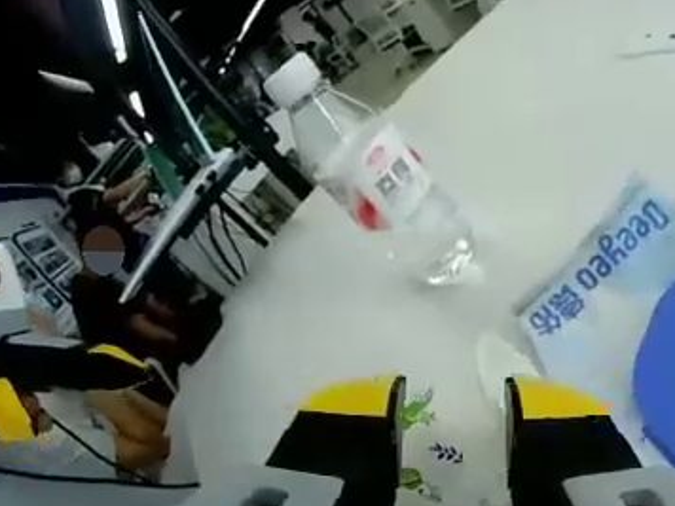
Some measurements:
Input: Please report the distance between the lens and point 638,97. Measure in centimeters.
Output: 23.1 centimeters.
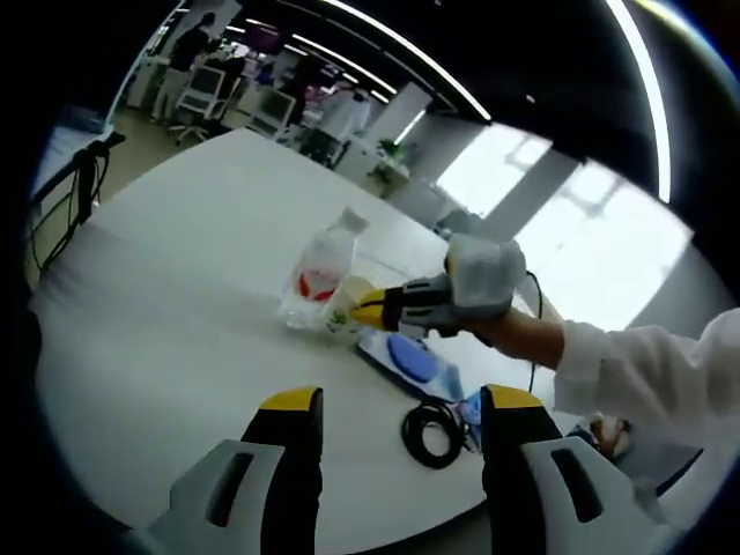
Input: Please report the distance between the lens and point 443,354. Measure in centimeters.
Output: 50.3 centimeters.
